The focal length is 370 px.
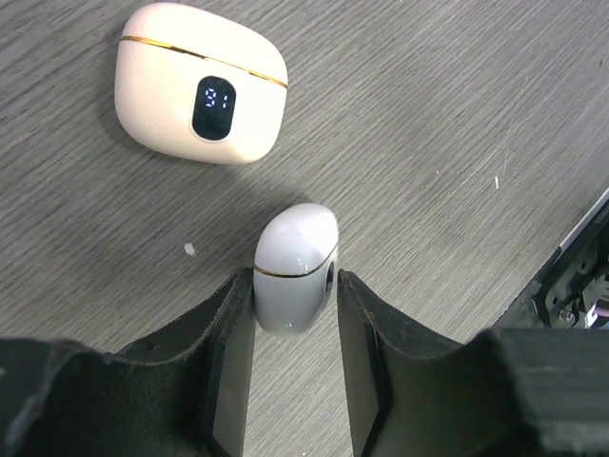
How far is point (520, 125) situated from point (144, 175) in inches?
8.50

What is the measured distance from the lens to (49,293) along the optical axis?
0.123m

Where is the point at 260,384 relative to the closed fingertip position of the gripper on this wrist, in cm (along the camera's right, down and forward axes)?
(-1.8, 5.4, 2.6)

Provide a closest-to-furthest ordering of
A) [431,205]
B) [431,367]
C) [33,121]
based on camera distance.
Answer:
[431,367], [33,121], [431,205]

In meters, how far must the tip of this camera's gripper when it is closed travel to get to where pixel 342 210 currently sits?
0.043

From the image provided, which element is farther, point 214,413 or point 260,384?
point 260,384

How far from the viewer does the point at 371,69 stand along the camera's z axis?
0.539 feet

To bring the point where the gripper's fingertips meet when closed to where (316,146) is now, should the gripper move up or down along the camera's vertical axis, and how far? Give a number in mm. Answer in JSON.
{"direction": "up", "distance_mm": 54}

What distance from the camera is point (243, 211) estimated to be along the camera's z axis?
0.494 feet

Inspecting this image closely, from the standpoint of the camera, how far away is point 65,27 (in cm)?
10.9

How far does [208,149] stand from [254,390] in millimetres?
116

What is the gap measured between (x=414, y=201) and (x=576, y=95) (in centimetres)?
15.4

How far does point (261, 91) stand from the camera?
11.9cm

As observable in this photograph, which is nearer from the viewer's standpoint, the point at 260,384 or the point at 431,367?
the point at 431,367

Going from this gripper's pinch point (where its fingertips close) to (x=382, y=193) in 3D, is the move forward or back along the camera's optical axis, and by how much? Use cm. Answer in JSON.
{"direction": "forward", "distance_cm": 3.5}

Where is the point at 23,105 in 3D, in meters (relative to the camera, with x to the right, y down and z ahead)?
(-0.083, -0.037, 0.108)

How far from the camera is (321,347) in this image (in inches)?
7.44

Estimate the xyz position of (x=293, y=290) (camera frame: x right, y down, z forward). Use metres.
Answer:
(-0.004, 0.021, 0.128)

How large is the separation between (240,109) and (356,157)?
7.1 cm

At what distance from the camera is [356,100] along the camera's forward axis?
16.4 cm

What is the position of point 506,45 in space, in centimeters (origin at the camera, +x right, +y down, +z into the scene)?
(11.0, -10.2, 20.3)

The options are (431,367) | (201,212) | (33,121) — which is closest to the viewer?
(431,367)

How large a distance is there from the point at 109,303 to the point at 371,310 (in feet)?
0.313

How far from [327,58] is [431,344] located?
123 millimetres

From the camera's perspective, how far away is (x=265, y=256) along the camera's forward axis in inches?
5.03

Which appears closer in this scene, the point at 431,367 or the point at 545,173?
the point at 431,367

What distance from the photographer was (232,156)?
0.402 ft
